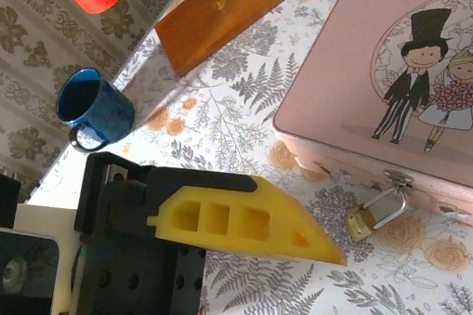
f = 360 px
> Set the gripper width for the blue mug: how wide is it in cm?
11.4
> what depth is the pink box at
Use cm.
29.7
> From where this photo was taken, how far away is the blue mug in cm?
51.0
